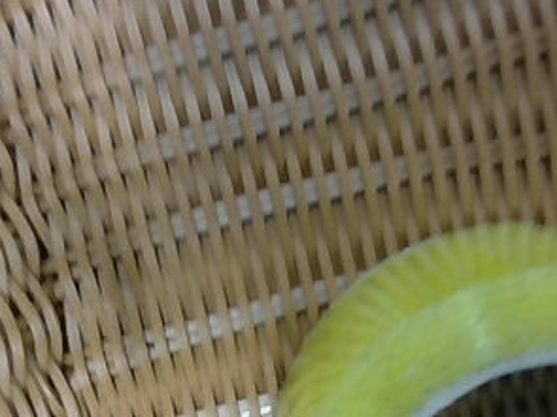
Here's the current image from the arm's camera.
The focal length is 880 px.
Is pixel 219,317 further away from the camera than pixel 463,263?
Yes.
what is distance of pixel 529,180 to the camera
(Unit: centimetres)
20.6 centimetres.
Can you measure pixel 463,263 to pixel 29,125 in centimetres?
10.4 centimetres.
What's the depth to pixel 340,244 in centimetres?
20.9 centimetres.
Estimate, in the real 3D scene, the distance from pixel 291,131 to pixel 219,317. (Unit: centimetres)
4.8 centimetres.
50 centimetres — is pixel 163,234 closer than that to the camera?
Yes.
